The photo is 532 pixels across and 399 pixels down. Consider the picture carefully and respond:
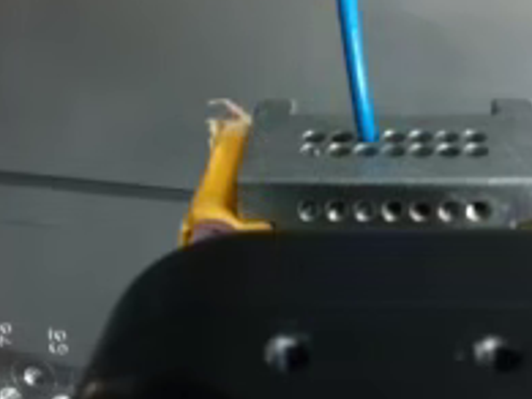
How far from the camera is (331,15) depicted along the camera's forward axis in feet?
0.717

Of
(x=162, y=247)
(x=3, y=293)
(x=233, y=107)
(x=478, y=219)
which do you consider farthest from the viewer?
(x=3, y=293)

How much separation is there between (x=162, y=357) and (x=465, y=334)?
0.084ft

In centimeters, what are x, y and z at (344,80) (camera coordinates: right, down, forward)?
(2.2, -3.2, 22.3)

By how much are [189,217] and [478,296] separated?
0.182 feet

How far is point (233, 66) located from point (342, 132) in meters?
0.117

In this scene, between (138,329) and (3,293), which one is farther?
(3,293)

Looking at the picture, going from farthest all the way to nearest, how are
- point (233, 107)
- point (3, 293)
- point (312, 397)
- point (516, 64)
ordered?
point (3, 293) → point (233, 107) → point (516, 64) → point (312, 397)

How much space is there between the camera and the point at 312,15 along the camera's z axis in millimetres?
220

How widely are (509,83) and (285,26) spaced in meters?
0.062

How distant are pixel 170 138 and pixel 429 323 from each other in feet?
0.602

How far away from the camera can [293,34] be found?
0.224 metres

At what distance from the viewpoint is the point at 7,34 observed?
0.252 meters

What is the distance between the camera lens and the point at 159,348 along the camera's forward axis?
0.234 ft

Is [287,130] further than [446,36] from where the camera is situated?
No

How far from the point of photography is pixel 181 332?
0.072m

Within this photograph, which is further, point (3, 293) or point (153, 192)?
point (3, 293)

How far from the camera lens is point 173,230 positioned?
0.835 ft

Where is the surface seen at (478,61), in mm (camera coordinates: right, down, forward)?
(55, -36, 209)

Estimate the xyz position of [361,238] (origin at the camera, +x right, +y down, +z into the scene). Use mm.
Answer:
(10, 4, 81)

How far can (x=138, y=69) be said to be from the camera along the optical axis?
0.793 feet

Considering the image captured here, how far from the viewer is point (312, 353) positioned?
68 millimetres
